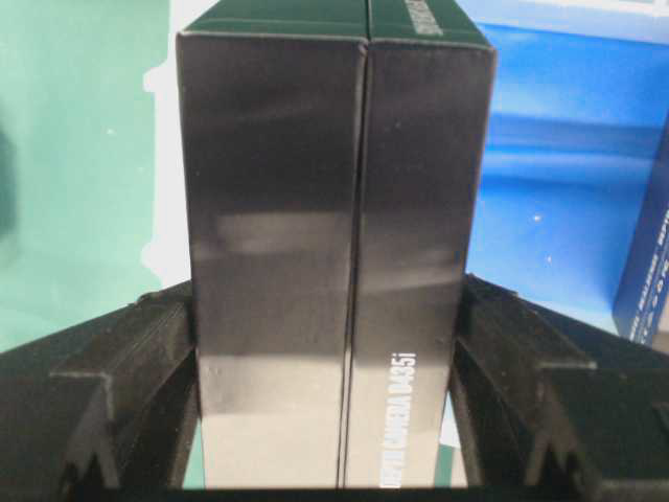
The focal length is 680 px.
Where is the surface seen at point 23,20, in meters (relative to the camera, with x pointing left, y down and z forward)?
(0.209, -0.163, 0.462)

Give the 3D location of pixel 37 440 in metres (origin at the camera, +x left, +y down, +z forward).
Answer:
(0.034, 0.021, 0.080)

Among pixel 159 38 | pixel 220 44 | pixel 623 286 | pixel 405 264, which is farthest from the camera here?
pixel 159 38

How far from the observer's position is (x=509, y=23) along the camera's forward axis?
1.180ft

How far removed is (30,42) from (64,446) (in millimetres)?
455

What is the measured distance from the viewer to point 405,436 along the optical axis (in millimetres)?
143

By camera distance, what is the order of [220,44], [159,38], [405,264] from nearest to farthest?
[220,44] < [405,264] < [159,38]

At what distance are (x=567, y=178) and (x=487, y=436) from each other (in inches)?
11.14

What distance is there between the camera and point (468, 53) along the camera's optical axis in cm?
10.1

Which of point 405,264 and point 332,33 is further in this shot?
point 405,264

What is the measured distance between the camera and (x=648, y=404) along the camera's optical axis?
0.08 m

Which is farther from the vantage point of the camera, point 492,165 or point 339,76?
point 492,165

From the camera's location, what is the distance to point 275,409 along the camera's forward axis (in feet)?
0.46

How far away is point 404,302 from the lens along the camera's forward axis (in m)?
0.13

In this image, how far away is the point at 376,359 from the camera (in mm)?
133

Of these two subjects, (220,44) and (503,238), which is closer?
(220,44)

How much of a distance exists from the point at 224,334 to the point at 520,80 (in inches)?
11.36

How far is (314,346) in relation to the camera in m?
0.13

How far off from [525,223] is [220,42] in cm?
31.5

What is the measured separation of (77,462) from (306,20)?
74mm

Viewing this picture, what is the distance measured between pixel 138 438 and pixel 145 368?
17 millimetres

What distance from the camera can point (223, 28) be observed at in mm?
102

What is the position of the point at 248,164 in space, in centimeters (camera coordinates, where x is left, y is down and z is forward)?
(1.3, -1.5, 11.0)
